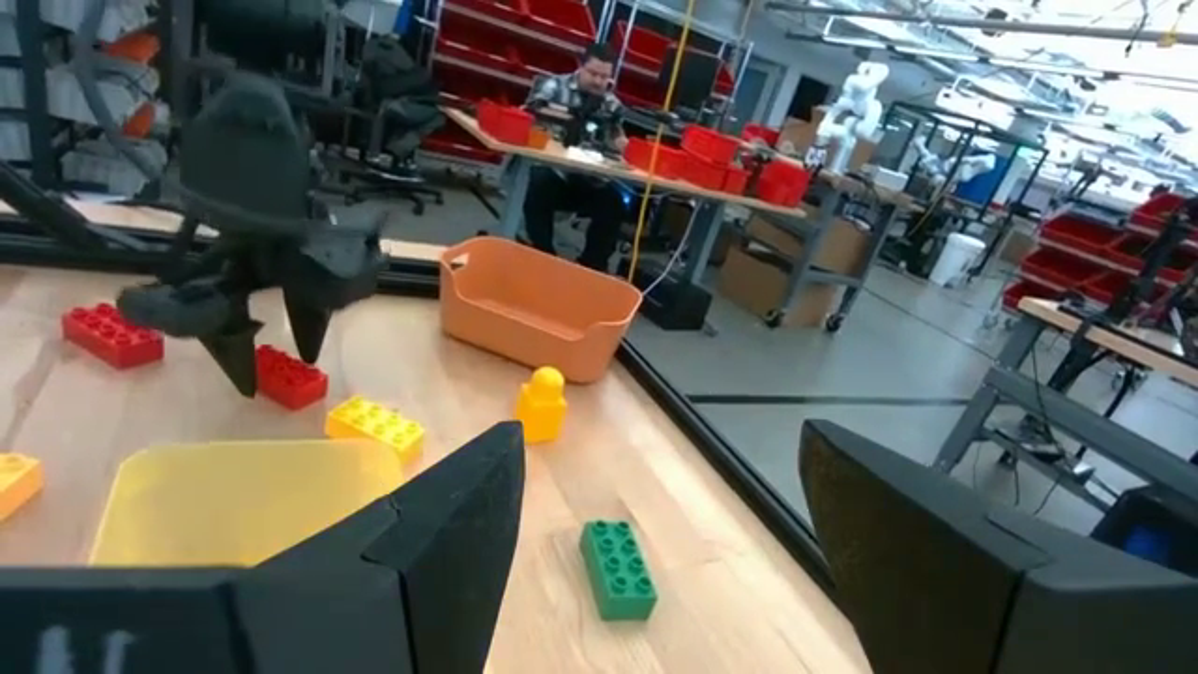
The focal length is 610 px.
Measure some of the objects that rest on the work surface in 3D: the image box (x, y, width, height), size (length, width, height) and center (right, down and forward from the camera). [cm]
- green toy brick: [580, 520, 77, 102]; [5.9, 3.1, 2.3]; [1.0, 14.7, 37.6] cm

